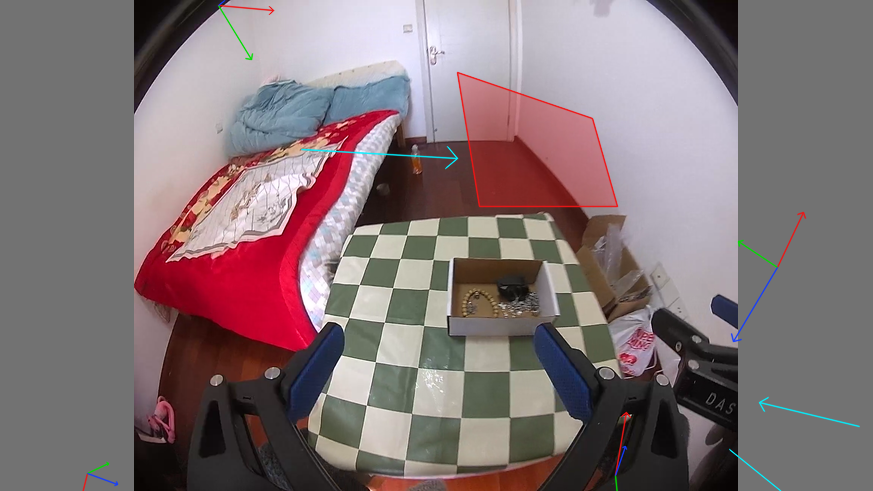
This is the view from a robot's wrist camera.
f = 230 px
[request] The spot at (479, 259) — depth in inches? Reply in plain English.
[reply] Judging by eye, the spot at (479, 259) is 16.1 inches from the camera.
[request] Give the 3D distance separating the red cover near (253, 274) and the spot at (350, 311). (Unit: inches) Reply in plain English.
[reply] Taking depth into account, the red cover near (253, 274) and the spot at (350, 311) are 11.5 inches apart.
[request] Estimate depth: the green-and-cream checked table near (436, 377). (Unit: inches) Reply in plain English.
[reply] In this image, the depth of the green-and-cream checked table near (436, 377) is roughly 13.1 inches.
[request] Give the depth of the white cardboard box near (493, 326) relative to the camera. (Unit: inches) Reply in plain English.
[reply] The white cardboard box near (493, 326) sits 13.8 inches from the camera.
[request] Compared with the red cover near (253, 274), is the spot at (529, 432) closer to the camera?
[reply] yes
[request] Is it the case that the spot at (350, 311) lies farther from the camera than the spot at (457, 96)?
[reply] no
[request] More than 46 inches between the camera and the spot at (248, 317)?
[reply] no
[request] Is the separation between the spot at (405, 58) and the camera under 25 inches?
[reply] no
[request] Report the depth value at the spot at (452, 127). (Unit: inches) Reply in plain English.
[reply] The camera's distance to the spot at (452, 127) comes out to 82.6 inches.
